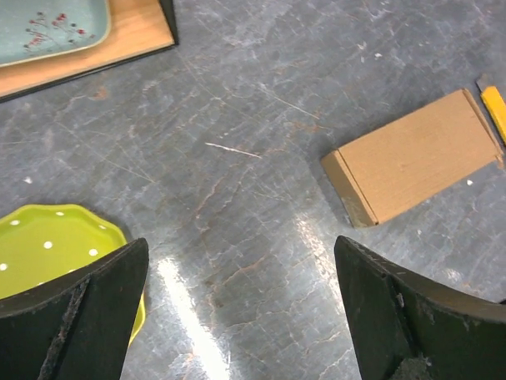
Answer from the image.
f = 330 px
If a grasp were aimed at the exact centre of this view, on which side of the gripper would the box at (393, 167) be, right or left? Right
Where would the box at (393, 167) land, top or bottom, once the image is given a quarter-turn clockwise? Bottom
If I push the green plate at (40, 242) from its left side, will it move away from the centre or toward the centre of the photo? Toward the centre
